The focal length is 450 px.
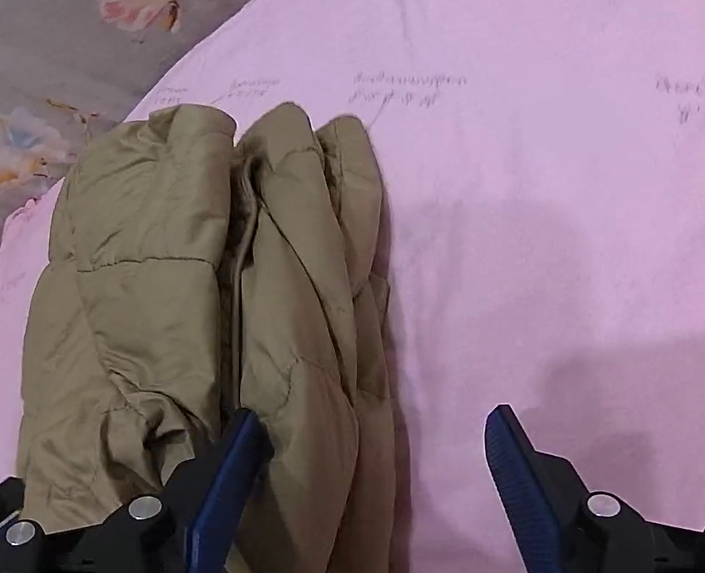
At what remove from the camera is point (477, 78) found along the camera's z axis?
0.233 meters

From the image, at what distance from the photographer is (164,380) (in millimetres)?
123

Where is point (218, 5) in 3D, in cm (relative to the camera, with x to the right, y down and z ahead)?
(-22.2, -46.0, 61.8)

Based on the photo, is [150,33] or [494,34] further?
[150,33]

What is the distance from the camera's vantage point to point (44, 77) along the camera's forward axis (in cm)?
62.2

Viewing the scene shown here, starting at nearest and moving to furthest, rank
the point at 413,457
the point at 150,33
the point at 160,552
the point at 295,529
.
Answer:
the point at 160,552 < the point at 295,529 < the point at 413,457 < the point at 150,33

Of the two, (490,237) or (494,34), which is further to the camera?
(494,34)

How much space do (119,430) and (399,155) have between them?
0.193 m

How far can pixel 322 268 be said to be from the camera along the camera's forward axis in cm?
15.3

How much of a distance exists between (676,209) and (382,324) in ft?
0.420

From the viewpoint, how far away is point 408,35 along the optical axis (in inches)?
11.89

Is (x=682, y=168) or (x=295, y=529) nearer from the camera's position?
(x=295, y=529)

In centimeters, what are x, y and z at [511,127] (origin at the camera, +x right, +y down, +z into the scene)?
(7.5, -7.7, 20.0)

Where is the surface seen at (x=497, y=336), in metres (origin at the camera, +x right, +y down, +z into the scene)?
(0.052, 0.018, 0.157)

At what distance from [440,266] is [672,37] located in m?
0.176

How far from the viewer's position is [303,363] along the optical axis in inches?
4.86

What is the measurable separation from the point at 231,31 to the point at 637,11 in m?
0.554

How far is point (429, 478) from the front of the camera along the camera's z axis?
148 mm

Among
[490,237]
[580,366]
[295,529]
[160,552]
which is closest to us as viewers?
[160,552]

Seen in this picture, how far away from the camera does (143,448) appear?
0.108 m

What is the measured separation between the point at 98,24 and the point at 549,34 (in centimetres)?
70.5

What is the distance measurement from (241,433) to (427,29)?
30.3 cm

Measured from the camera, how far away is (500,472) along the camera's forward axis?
0.099 m
